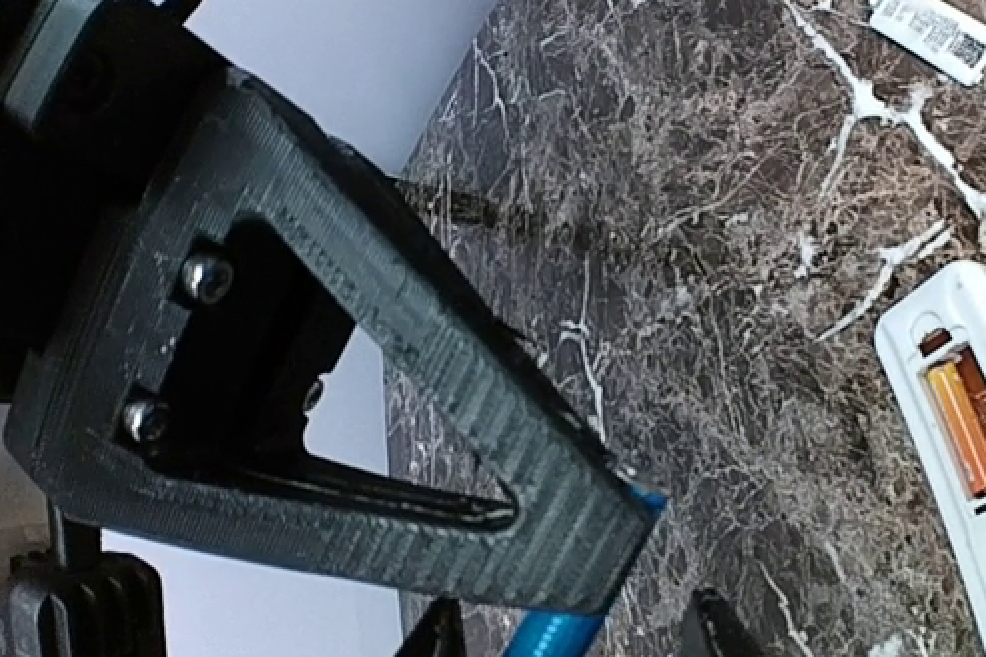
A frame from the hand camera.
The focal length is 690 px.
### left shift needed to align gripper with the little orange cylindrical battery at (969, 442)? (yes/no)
No.

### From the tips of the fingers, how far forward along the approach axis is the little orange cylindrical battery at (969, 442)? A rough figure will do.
3 in.

